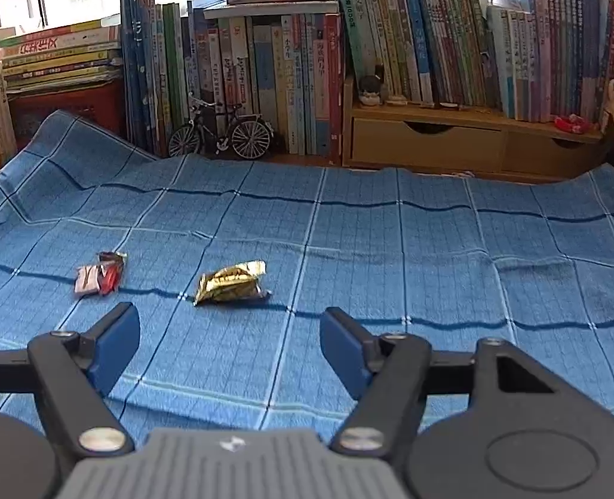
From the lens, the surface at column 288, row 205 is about twenty-three inches away.
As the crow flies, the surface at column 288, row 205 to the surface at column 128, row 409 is fourteen inches.
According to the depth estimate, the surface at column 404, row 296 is seventeen inches from the camera.
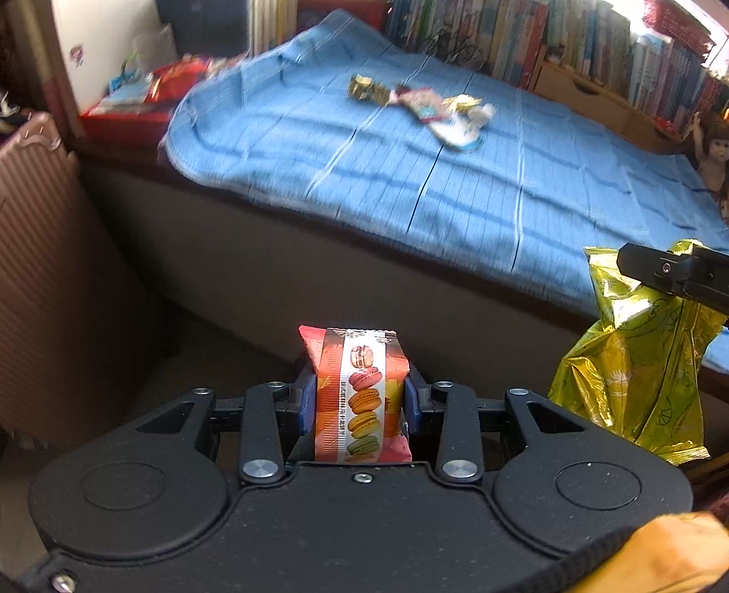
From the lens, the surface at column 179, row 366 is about thirty-four inches away.
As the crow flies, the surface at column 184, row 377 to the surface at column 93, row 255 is eighteen inches.
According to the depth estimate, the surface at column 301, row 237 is seventeen inches from the camera.
